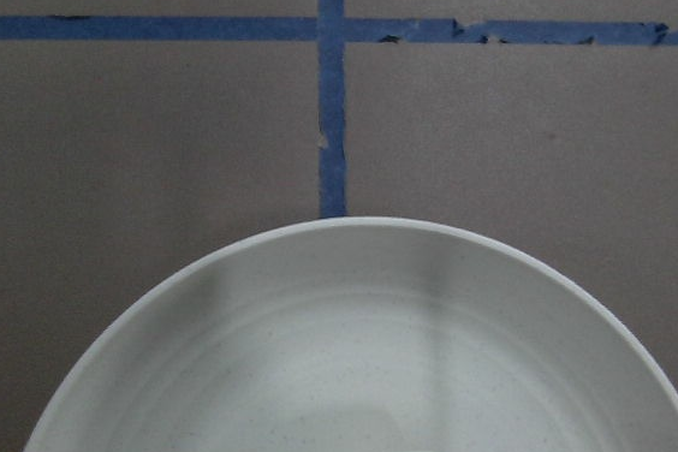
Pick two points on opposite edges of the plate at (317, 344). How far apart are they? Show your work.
Physical span ≈ 17.6 cm
Edges: (55, 395), (676, 395)
Apparent span = 676 − 55 = 621 px
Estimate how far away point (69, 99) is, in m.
0.20
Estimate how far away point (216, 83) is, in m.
0.20
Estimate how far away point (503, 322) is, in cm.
17.8
